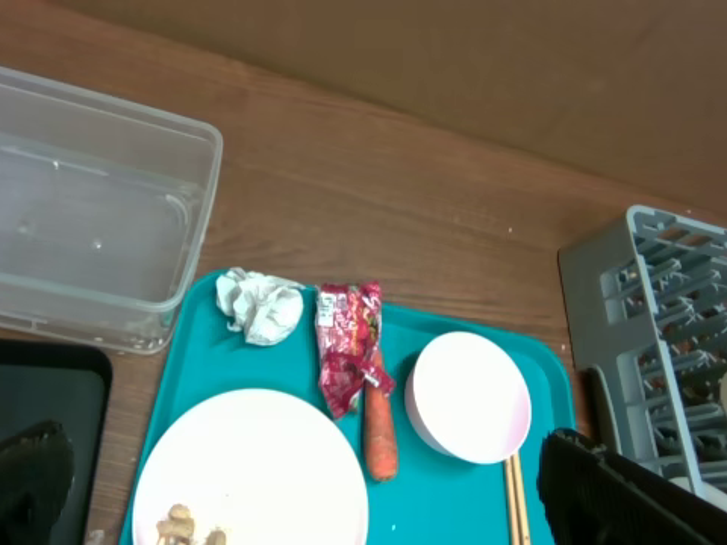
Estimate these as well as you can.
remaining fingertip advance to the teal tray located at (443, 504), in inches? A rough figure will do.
9 inches.
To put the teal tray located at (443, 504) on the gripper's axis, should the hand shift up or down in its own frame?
Down.
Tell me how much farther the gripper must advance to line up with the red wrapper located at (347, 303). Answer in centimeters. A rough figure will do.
35 centimeters.
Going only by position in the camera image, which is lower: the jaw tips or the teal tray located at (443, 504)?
The teal tray located at (443, 504).
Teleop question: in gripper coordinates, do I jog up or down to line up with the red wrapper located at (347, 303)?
Down.
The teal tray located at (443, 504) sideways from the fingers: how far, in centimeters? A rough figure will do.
12 centimeters right.
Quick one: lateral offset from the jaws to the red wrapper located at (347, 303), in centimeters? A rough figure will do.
4 centimeters right.
